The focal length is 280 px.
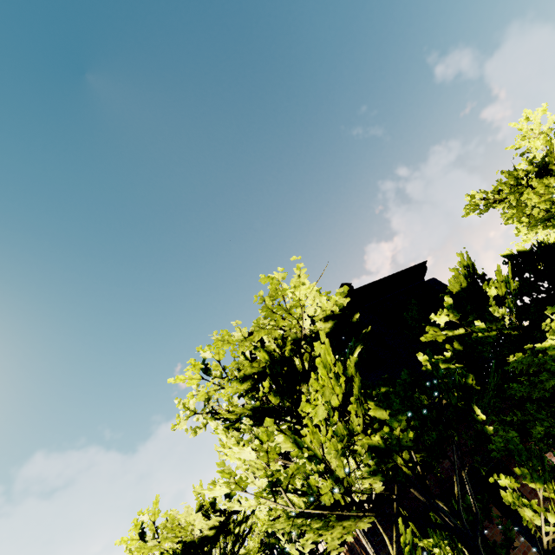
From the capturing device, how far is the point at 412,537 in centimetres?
345

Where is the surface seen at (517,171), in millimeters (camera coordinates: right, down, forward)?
(14554, -6448, 16844)

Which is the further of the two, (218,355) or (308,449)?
(218,355)

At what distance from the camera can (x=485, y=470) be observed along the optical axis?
26.5 feet

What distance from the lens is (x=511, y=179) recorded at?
17031 millimetres

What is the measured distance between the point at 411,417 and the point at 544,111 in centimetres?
2308

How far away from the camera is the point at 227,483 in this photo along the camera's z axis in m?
3.71

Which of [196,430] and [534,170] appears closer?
[196,430]

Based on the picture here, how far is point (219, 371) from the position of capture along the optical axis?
267 inches

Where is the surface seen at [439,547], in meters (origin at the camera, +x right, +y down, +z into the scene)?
(2.33, 3.89, 4.00)

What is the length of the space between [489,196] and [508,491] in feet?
62.8

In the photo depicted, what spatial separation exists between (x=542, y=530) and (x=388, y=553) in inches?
157

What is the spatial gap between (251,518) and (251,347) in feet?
26.9

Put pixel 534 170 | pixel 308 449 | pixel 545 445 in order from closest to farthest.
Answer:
pixel 308 449, pixel 545 445, pixel 534 170

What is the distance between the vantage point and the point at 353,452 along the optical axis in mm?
7121

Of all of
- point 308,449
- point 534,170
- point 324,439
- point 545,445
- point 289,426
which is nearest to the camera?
point 324,439

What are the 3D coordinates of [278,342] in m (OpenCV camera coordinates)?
(0.03, 1.31, 5.54)

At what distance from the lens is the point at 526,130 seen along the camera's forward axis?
1903 centimetres

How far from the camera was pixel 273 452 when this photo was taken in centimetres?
389

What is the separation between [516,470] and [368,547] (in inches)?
114

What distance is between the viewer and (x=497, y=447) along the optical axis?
22.3ft

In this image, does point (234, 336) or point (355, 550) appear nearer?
point (234, 336)

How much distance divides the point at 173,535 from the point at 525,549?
360 inches
